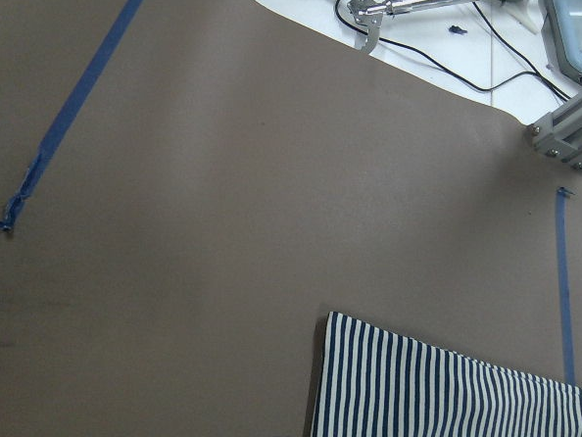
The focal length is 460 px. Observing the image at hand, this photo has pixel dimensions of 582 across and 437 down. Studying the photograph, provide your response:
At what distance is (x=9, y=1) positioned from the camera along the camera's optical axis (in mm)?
314

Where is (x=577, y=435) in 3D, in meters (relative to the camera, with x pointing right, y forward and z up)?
(0.205, 0.321, -0.155)

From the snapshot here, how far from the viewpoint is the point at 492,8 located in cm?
69.9

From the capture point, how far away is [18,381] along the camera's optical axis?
23.0cm

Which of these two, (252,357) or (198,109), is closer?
(252,357)

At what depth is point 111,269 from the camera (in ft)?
0.87

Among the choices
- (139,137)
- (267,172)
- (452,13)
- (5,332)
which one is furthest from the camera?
(452,13)

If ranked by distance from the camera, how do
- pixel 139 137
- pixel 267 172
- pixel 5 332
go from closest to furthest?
pixel 5 332
pixel 139 137
pixel 267 172

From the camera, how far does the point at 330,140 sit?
35.7cm

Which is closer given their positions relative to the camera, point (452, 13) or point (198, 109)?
point (198, 109)

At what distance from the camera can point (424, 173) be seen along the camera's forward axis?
375 mm

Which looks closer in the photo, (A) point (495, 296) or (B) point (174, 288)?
(B) point (174, 288)

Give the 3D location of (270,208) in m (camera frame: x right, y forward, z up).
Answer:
(-0.014, 0.316, 0.007)

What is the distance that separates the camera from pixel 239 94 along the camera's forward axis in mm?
346

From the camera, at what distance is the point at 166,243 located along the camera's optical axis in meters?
0.28

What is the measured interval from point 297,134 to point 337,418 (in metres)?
0.20

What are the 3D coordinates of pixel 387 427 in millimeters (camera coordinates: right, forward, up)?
(60, 281, -129)

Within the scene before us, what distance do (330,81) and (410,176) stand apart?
4.07 inches

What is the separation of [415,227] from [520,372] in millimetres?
128

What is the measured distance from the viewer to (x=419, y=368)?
0.30 metres

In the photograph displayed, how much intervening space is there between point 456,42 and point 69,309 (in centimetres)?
60.2

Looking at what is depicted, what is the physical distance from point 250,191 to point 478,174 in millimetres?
208

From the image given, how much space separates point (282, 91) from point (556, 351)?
293 mm
